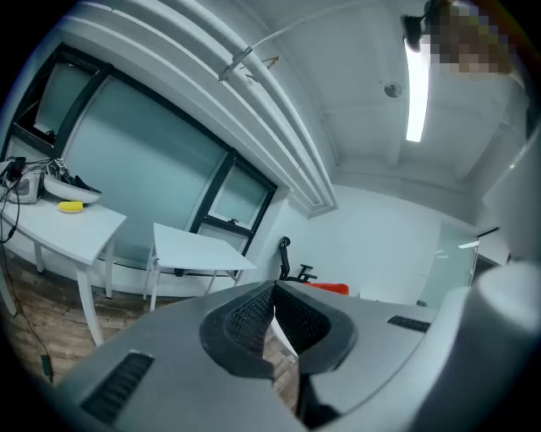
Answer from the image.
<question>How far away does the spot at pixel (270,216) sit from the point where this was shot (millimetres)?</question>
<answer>1870 mm.</answer>
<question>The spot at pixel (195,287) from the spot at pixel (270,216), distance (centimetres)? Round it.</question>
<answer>136 cm.</answer>
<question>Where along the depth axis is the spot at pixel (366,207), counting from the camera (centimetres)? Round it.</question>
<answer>190 cm.</answer>
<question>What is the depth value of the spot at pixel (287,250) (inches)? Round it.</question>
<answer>89 in.</answer>
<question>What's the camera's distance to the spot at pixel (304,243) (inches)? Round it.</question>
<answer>91 in.</answer>
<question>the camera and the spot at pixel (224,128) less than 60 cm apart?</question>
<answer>No.</answer>
